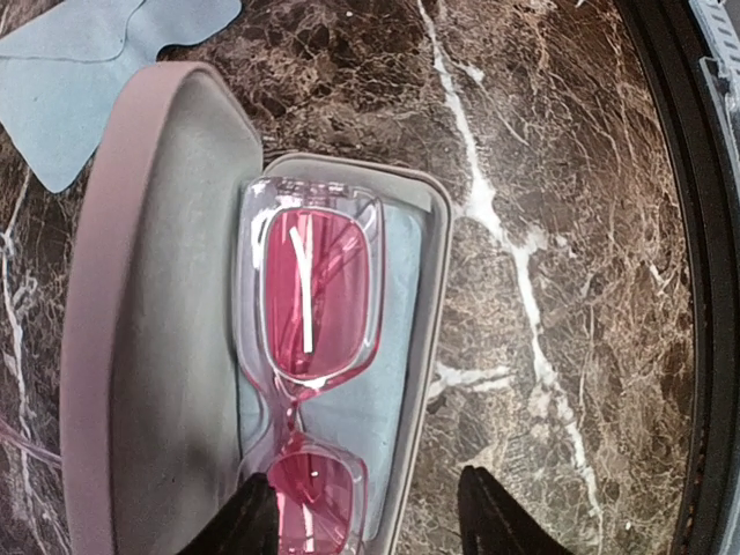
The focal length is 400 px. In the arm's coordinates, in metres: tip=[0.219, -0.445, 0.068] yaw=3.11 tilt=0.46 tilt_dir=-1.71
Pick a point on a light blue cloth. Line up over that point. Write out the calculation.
Light blue cloth: pixel (67, 63)
Where the gripper would land: (362, 430)
Gap right in the image: about -0.144 m
Gap up in the image: about 0.169 m
Image right, in the arm's axes = (cos(yaw), sin(yaw)) = (cos(3.11), sin(3.11)) = (-1.000, 0.032)
Image up, in the arm's axes = (-sin(yaw), cos(yaw)) = (-0.032, -1.000)
Move = gap right * image right + gap up * image up = -0.144 * (-1.000, 0.032) + 0.169 * (-0.032, -1.000) = (0.139, -0.174) m
Target = tip + move = (0.219, -0.445) + (0.139, -0.174) = (0.358, -0.619) m
Distance to move = sqrt(0.139^2 + (-0.174)^2) = 0.223 m
Lined up before moving (within 0.02 m)? 0.223 >= 0.02, so no
